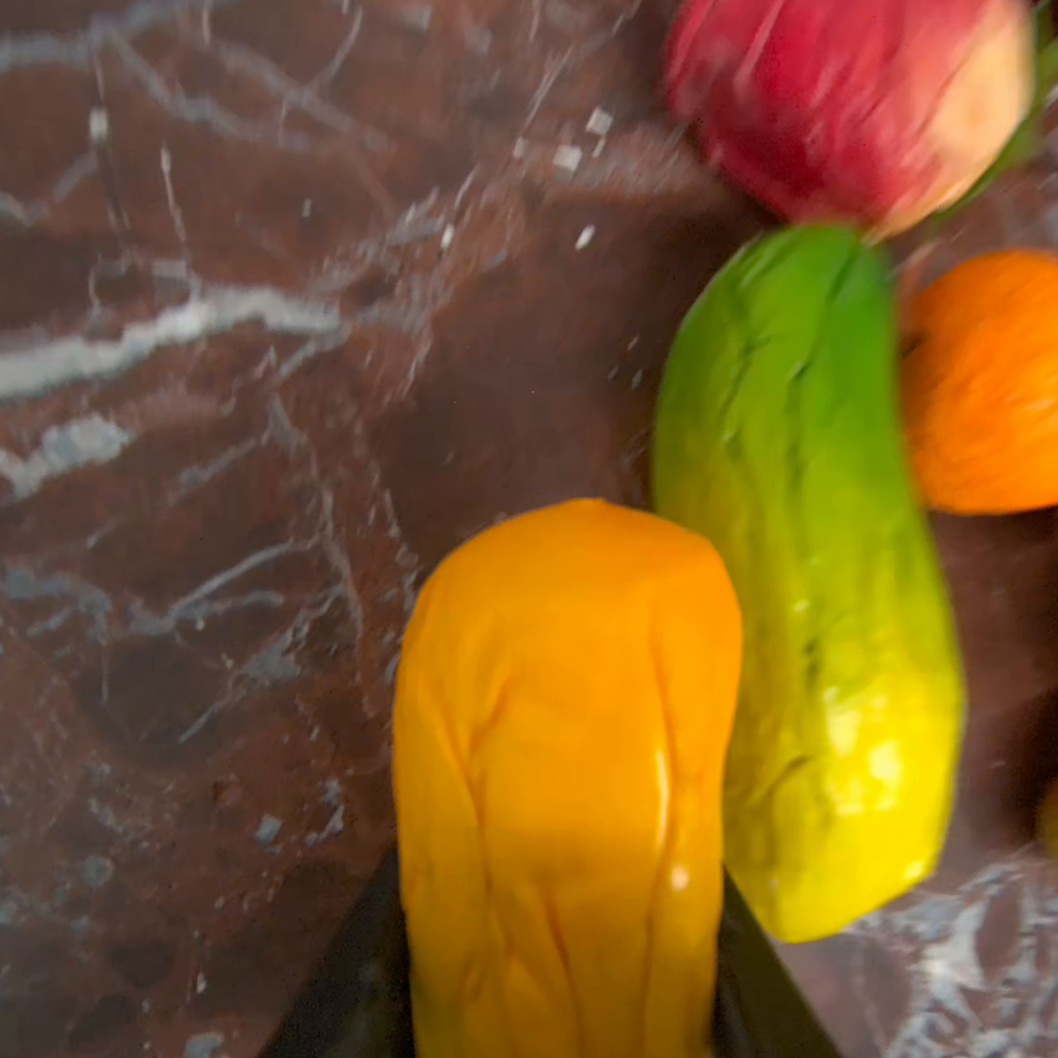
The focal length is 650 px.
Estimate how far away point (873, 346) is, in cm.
11.6
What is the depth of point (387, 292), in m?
0.136
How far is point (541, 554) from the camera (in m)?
0.072
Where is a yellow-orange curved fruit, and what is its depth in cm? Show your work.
Location: (571, 645)
Endpoints: (396, 791), (721, 797)
Size in the image = sqrt((721 - 396)**2 + (797 - 791)**2) = 325 px
Actual size ~ 3.5 cm
Distance from the camera = focal length * actual size / size in the image = 650 * 3.5 / 325 = 7.0 cm
